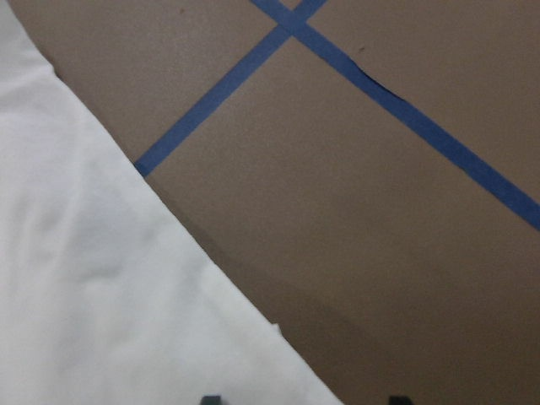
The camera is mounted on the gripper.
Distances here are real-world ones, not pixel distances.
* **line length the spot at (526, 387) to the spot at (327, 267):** 9.1 cm
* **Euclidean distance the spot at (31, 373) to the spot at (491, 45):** 26.3 cm
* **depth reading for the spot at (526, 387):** 15.4 cm
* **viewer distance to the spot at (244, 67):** 20.2 cm
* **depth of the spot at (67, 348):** 17.5 cm
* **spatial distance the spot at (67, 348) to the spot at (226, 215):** 9.2 cm
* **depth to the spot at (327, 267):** 17.3 cm
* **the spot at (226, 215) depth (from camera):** 18.4 cm
